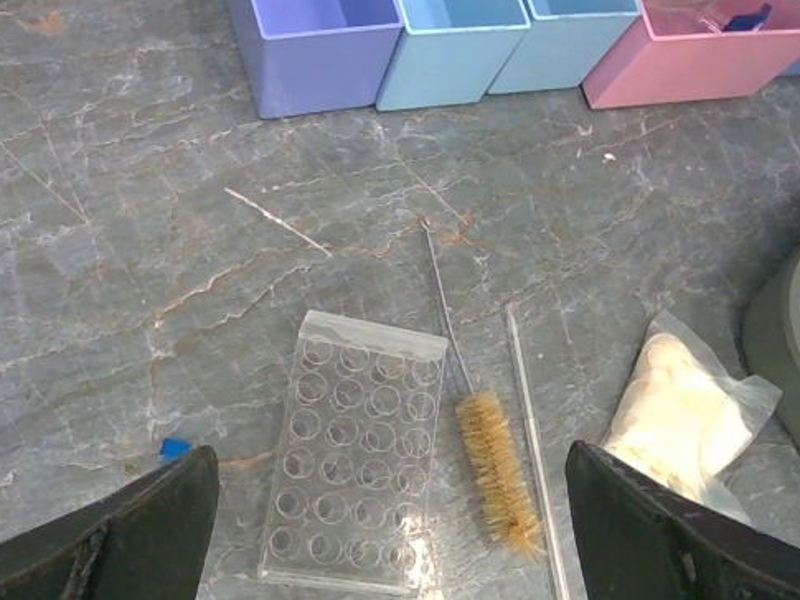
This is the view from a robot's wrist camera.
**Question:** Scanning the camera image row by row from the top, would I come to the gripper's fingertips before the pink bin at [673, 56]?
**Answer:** no

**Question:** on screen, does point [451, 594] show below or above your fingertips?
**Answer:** below

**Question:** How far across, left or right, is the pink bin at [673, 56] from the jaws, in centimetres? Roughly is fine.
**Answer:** right by 17

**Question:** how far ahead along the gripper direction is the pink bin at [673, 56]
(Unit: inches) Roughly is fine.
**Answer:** 13

